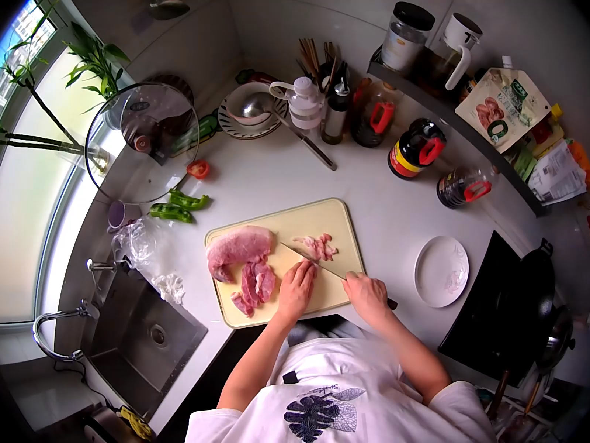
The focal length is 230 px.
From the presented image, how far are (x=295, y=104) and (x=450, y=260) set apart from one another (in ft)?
1.943

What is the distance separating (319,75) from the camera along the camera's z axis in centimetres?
51.2

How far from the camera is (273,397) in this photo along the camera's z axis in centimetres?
27.4

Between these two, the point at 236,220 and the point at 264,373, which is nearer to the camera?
the point at 264,373

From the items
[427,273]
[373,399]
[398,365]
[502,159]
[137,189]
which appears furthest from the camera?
[137,189]

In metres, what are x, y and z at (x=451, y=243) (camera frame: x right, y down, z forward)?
(0.454, 0.065, 0.544)

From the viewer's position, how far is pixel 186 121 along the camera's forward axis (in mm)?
631

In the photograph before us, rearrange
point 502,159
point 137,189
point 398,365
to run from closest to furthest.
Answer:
point 502,159
point 398,365
point 137,189

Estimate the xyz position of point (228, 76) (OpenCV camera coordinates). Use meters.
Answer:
(-0.241, -0.517, 0.668)

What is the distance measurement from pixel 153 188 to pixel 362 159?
26.50 inches

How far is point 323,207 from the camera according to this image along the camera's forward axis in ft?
1.919

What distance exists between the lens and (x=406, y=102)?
1.792 feet

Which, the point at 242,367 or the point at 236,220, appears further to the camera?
the point at 236,220

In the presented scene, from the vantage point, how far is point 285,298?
0.512 m

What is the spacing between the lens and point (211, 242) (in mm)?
582

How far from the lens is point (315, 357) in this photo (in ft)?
1.328

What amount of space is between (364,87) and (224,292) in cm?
62.8

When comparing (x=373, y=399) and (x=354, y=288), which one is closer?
(x=373, y=399)

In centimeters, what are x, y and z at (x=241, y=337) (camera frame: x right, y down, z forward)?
(-16.5, 35.1, 61.5)

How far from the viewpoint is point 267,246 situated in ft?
1.853

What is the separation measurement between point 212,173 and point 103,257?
52.7 cm

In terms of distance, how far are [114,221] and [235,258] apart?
0.419m

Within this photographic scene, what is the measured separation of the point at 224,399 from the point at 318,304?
1.078 feet
